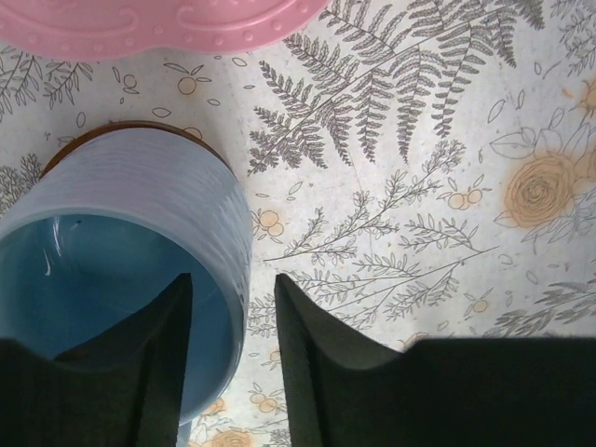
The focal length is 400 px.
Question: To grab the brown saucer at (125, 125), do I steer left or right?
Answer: left

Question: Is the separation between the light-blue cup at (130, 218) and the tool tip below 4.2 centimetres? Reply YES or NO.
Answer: NO

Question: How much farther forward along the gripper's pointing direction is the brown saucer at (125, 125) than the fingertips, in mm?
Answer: 79 millimetres

